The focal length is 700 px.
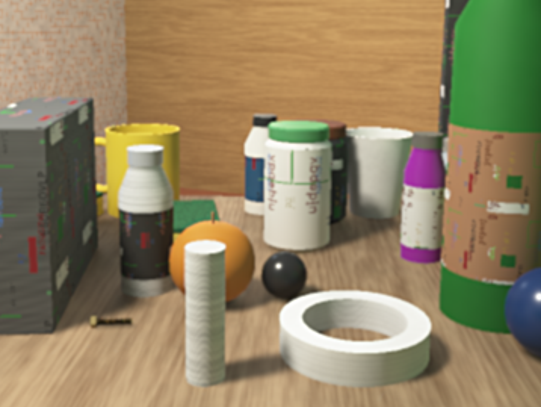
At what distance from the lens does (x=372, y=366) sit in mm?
460

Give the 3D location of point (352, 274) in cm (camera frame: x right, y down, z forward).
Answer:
(7.8, 6.6, 66.7)

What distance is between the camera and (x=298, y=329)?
49.1cm

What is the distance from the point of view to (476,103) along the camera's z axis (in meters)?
0.52

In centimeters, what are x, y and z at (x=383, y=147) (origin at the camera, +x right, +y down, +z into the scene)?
(13.3, -6.6, 82.6)

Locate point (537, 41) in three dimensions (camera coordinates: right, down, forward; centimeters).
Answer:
(18.9, -11.4, 48.9)

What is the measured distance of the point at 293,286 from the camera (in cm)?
59.0

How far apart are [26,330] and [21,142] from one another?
5.56 inches

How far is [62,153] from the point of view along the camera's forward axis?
1.829 feet

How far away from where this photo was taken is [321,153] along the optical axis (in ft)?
2.30

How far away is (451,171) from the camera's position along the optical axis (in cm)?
55.1

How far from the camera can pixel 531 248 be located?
52.8 cm

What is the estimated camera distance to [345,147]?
81.5 cm
